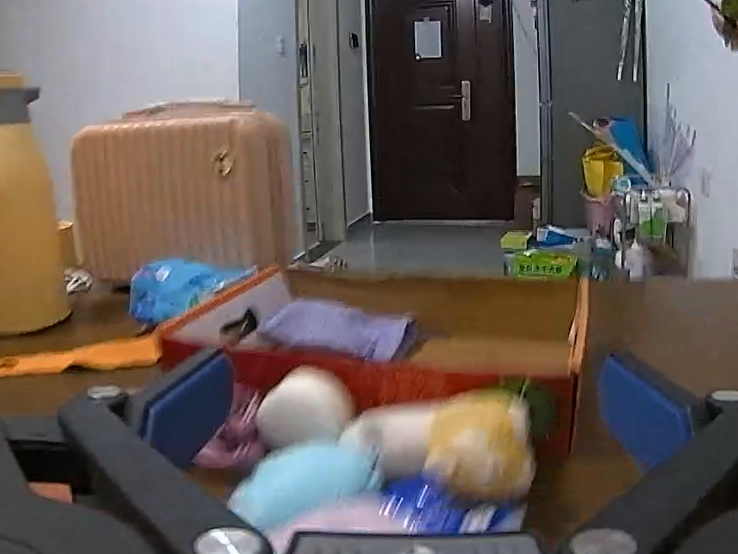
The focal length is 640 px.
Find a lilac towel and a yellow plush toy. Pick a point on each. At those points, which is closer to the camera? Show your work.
Lilac towel: pixel (310, 323), depth: about 61.4 cm
Yellow plush toy: pixel (481, 451), depth: about 31.7 cm
Depths: 31.7 < 61.4
Closer to the camera: yellow plush toy
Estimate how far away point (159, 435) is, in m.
0.10
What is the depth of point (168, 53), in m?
3.03
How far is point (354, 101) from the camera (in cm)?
489.7
